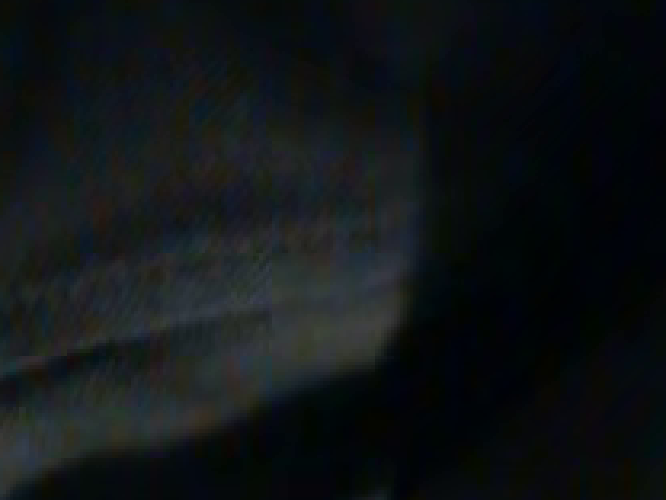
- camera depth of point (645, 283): 104 mm
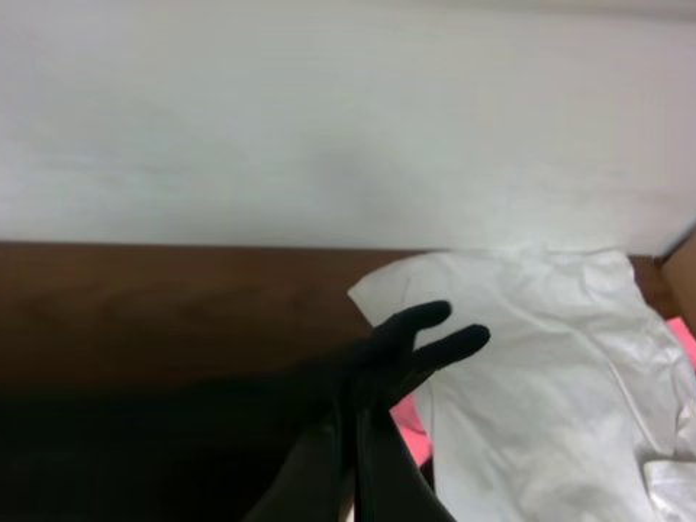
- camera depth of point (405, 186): 591 mm
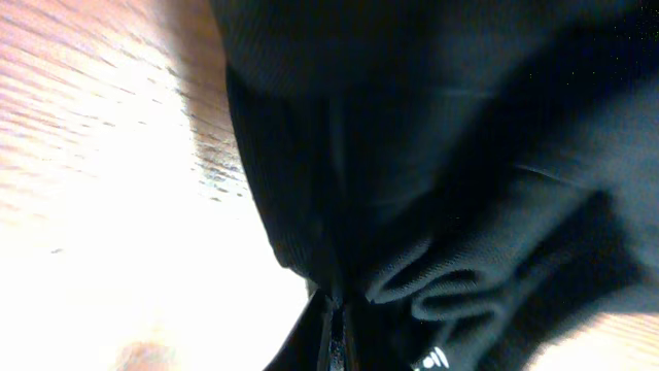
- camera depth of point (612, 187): 120 mm
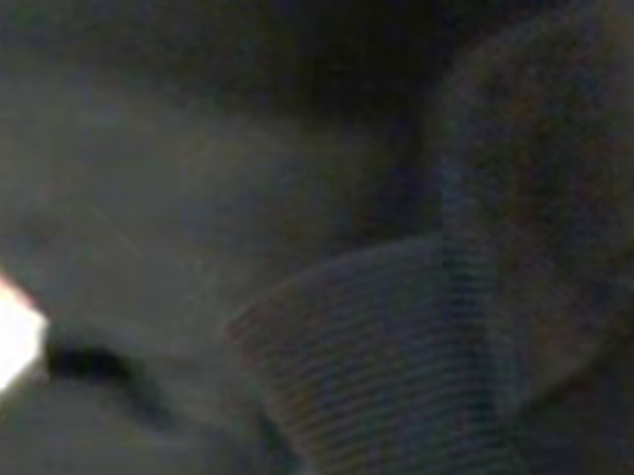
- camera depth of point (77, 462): 255 mm
